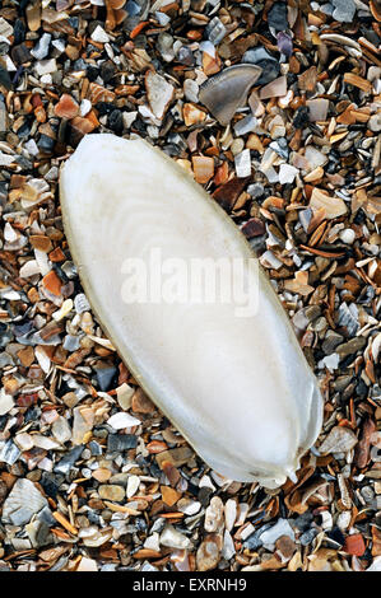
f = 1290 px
**What depth would a depth sensor at the camera report for the white shell fragment at (190,337)? (in cm)**
41.8

**I want to know how far the pebble at (338,440) is from the camera. (in cm)**
42.5

**I want to know how far the pebble at (338,440) is from the white shell fragment at (190,337). (in cm)**
6.0

**does the camera sit more than 60 cm from the brown shell fragment at (228,90)**
no

**Give the depth of point (180,331) relative to the camera. (in cm)**
41.9

**Quick one: depth of point (345,36)? (in cm)**
43.0

**What's the length of the vector from point (345,36) to the brown shell fragment at (228,90)? (in cm)**
4.5

